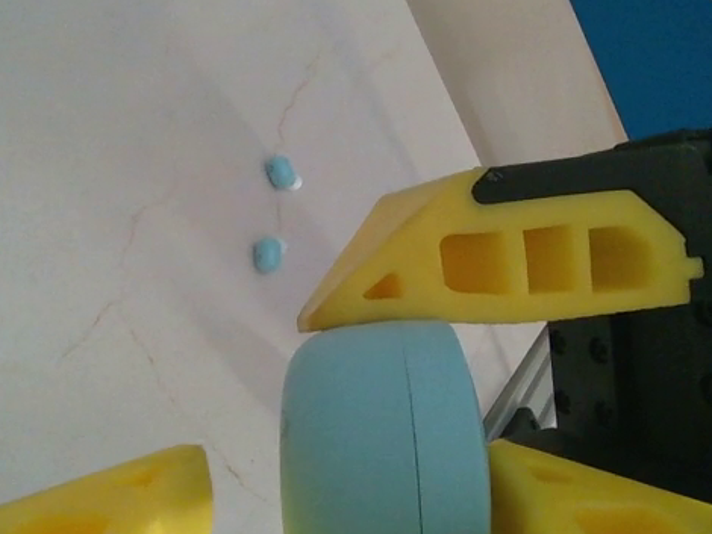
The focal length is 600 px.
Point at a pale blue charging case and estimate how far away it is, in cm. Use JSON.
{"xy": [371, 474], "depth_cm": 7.4}
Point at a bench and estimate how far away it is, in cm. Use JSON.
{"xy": [46, 118], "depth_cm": 29.7}
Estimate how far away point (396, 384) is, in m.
0.080
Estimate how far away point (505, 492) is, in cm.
7.9
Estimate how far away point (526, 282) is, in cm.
9.8
